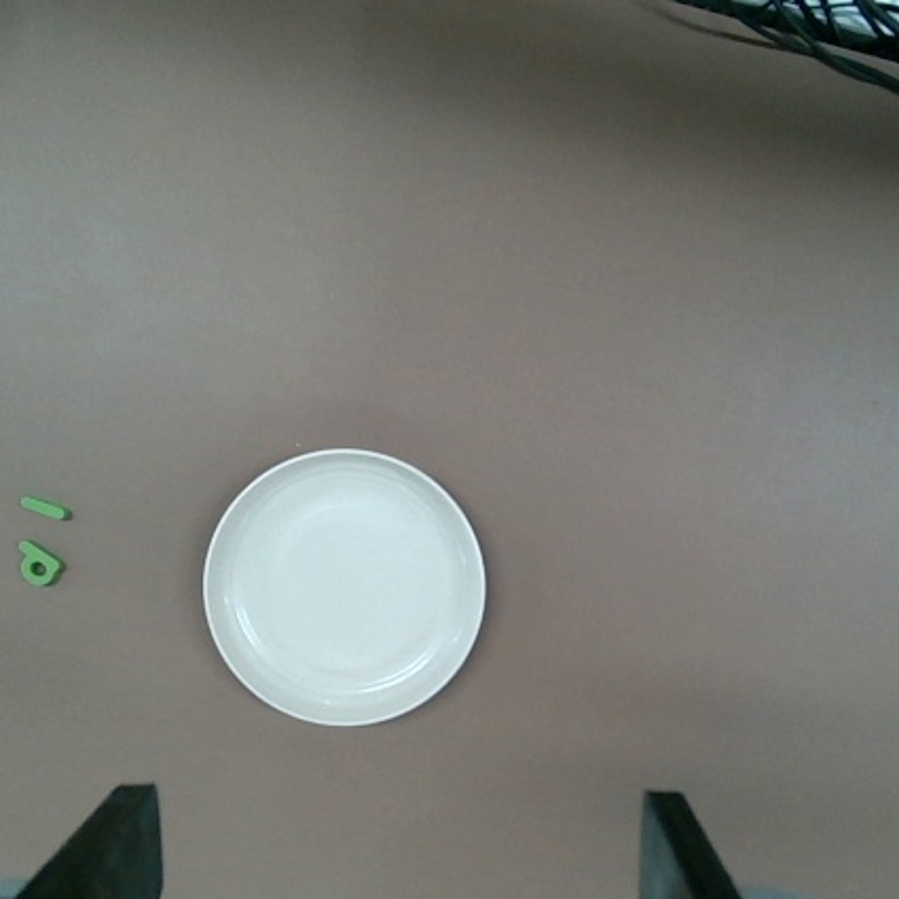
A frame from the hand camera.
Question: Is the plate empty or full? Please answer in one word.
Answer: Empty

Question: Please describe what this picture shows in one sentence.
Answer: A round white plate lies on a plain brownish surface with two small green letter-shaped pieces to its left, dark gripper fingers at the bottom edge, and a dark wiry object in the upper right corner.

Question: Before I do anything, I need to know how wide the beige plate at pixel <343, 589> is.
Answer: 0.201 meters.

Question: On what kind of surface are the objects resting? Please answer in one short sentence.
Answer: They are resting on a plain, brownish-grey surface.

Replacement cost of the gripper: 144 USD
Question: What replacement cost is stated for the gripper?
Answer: 144 USD

